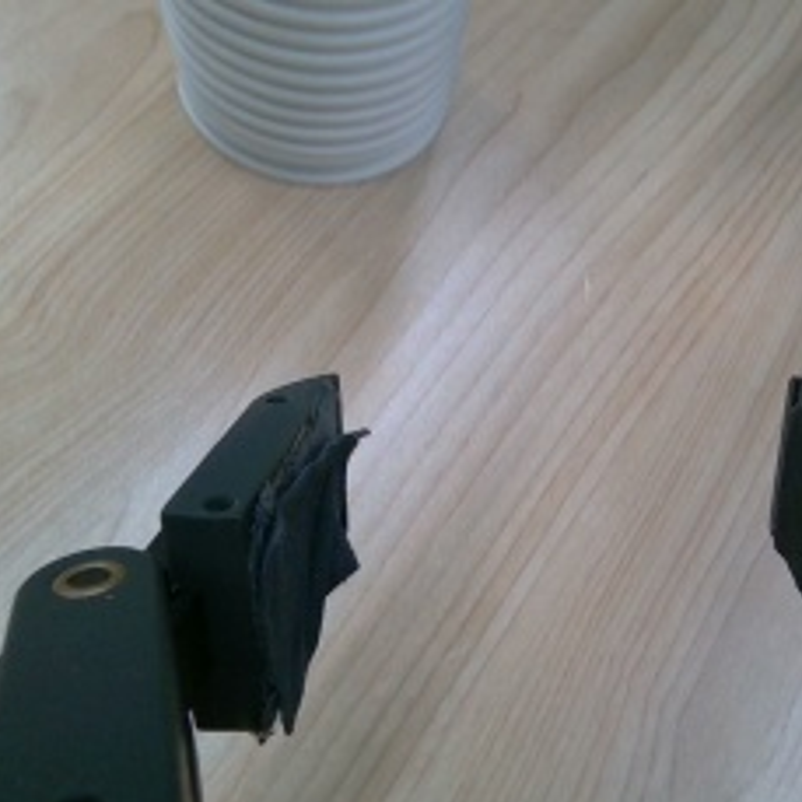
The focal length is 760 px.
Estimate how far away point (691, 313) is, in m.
0.20
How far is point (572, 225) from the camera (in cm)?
20.7
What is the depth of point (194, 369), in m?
0.17
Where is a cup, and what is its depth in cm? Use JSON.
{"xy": [313, 78], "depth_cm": 16.6}
